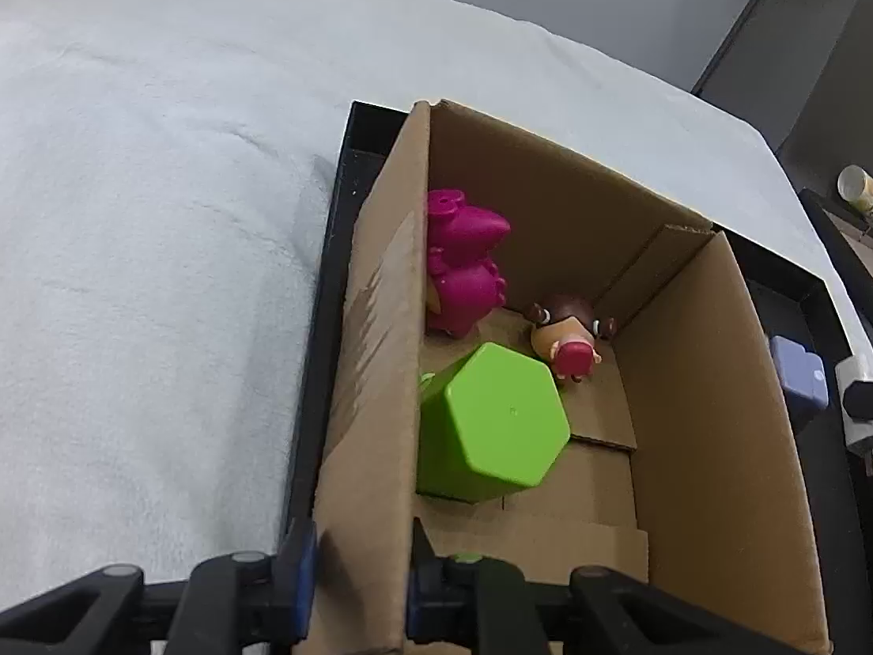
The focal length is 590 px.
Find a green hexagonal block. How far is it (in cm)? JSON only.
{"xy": [494, 429], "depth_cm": 18.9}
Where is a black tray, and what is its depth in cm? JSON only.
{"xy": [855, 518], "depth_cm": 30.3}
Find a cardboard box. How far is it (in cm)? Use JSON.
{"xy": [674, 482], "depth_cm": 22.7}
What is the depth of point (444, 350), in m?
0.26
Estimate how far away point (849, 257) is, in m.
0.50
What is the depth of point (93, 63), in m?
0.35
